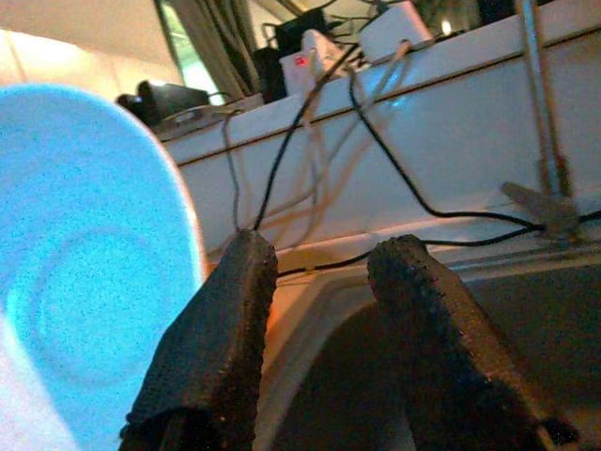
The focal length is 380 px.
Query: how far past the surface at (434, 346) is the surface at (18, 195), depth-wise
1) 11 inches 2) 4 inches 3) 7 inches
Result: 2)
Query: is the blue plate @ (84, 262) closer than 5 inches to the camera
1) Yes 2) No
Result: 2)
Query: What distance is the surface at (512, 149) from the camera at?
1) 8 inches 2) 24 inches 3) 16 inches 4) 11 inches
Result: 3)
